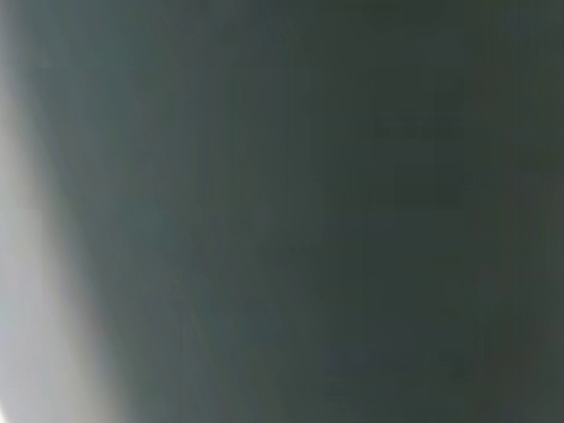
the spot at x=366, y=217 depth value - 1.9 in.
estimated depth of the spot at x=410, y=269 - 1.9 in.
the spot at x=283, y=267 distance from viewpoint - 1.9 in.
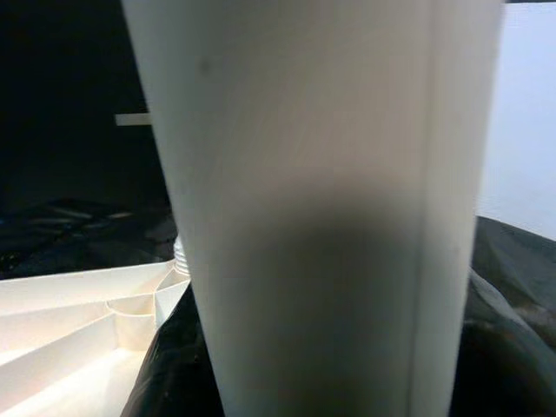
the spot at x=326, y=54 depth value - 1.7 in.
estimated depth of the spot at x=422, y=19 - 1.6 in.
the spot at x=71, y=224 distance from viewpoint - 18.1 in.
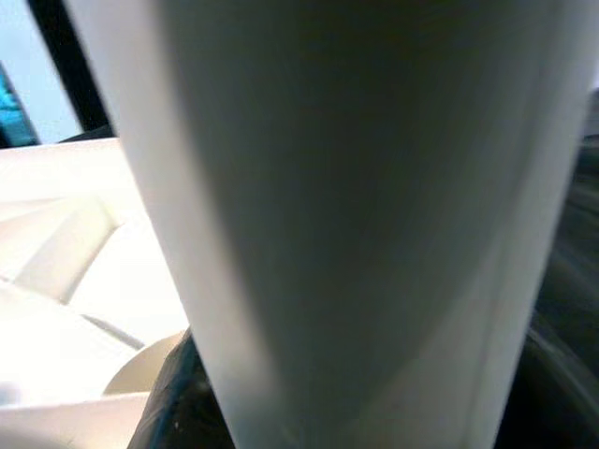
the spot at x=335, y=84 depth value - 1.5 in.
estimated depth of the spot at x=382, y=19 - 1.4 in.
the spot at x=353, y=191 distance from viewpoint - 1.8 in.
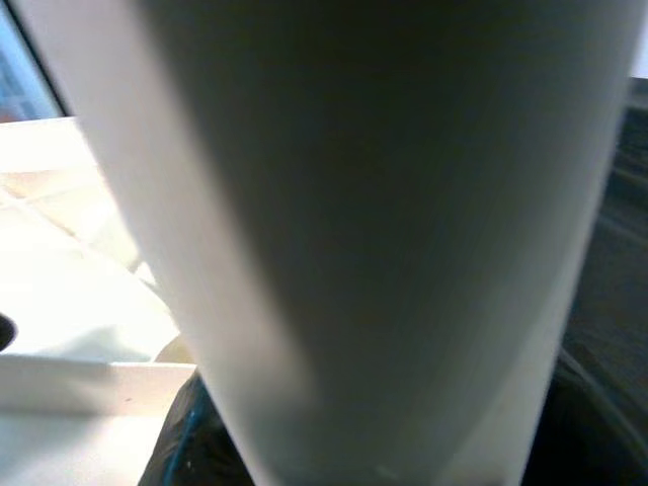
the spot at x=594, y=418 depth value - 2.4 in.
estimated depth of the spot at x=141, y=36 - 1.5 in.
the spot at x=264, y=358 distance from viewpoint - 2.3 in.
